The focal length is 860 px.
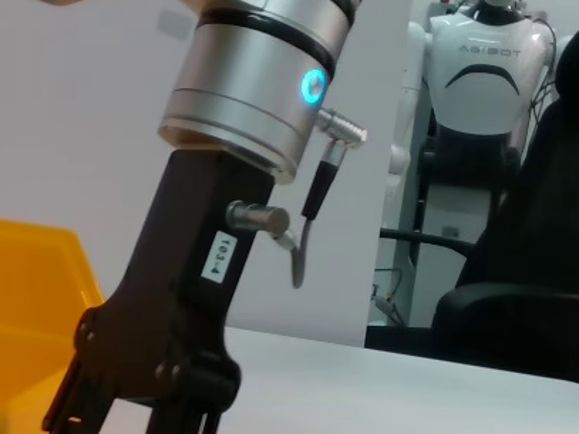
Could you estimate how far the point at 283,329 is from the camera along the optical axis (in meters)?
0.790

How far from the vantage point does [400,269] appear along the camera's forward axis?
2501 millimetres

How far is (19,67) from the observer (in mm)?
778

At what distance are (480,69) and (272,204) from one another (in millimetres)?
1587

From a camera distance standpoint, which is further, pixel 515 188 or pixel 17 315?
pixel 515 188

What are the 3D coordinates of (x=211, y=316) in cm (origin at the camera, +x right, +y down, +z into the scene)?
(-2.6, 3.3, 28.5)

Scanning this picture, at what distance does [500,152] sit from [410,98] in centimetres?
27.7

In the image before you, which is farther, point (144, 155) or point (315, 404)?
point (144, 155)

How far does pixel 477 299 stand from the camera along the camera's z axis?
1333 millimetres

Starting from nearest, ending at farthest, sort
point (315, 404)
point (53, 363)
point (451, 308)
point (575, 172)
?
point (53, 363)
point (315, 404)
point (451, 308)
point (575, 172)

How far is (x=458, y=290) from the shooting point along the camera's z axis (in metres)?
1.373

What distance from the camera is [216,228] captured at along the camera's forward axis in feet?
0.934

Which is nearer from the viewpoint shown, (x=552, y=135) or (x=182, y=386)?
(x=182, y=386)

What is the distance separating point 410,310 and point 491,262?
2.124 ft

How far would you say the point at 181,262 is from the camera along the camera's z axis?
0.280m

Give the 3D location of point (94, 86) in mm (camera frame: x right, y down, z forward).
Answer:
(-175, -118, 775)

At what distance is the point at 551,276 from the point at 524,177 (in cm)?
26.7

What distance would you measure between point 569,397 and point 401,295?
1.827 metres

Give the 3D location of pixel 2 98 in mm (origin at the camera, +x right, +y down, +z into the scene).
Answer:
(-261, -108, 783)

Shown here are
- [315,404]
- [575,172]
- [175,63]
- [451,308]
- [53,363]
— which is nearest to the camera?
[53,363]

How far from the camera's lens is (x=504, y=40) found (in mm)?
2221

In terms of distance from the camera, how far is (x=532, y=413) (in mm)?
647

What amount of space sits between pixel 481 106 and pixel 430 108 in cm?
19.7
